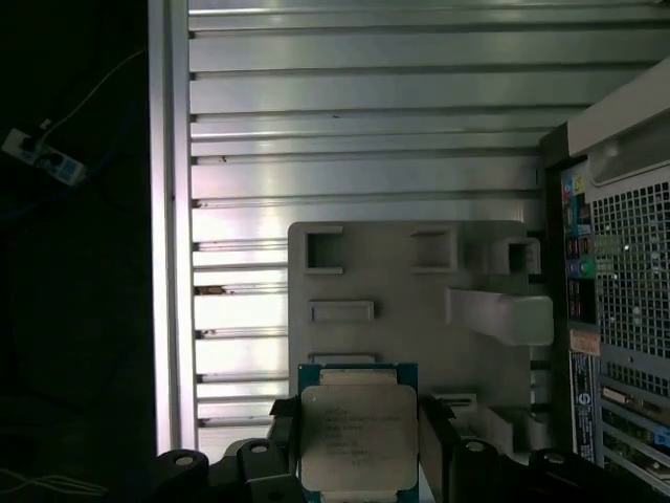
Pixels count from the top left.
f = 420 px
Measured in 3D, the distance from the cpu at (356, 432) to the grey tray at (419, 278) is 24 cm.
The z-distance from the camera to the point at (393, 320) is 37 cm.
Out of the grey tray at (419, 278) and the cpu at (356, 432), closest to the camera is the cpu.
